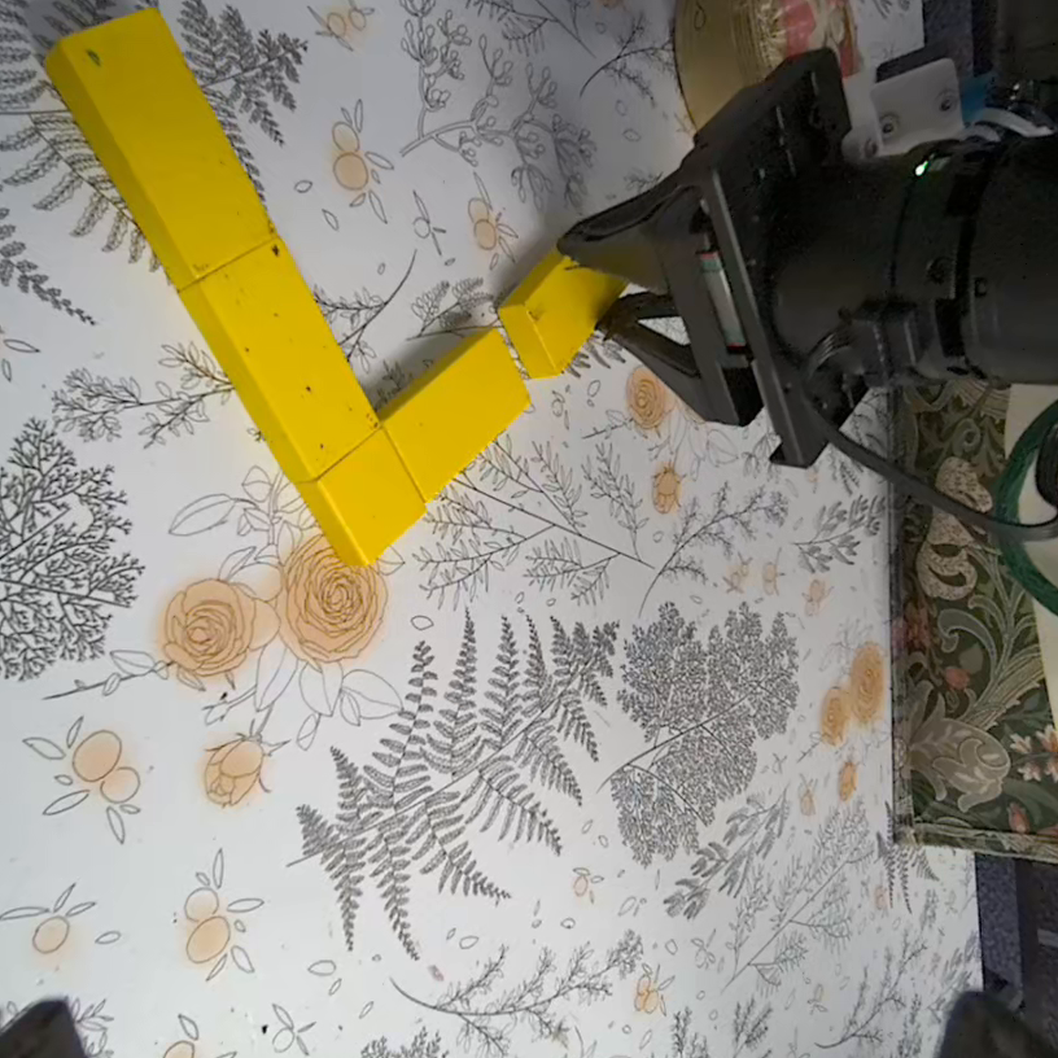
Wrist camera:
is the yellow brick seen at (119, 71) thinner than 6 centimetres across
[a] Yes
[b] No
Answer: a
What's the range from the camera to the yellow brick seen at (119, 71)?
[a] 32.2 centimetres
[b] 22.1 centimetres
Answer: b
